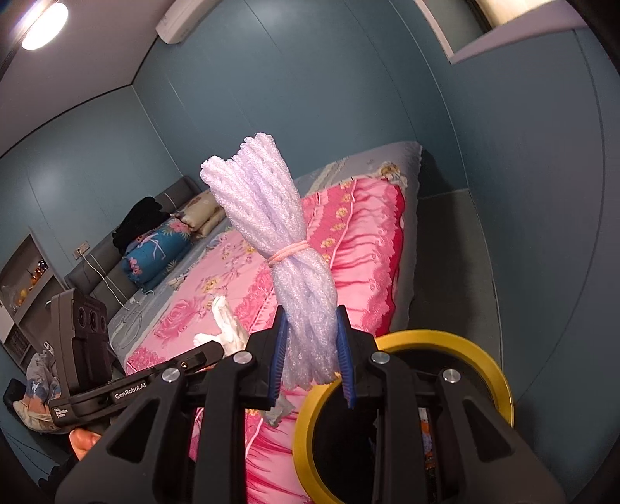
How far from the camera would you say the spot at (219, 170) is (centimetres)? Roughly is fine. around 13 centimetres
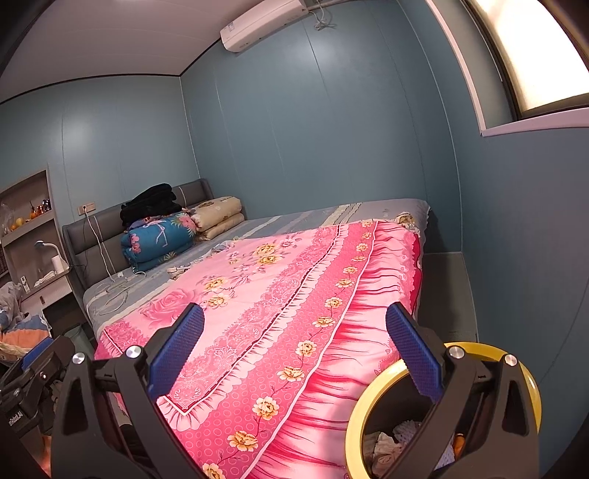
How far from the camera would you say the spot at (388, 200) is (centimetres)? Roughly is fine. around 160 centimetres
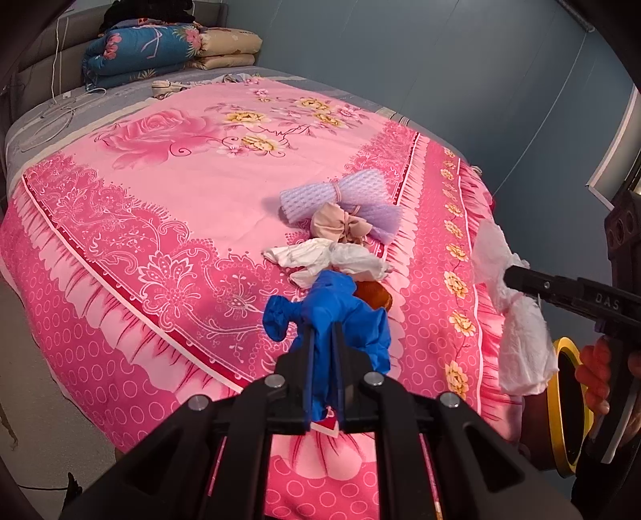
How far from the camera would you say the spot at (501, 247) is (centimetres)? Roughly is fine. around 17 centimetres
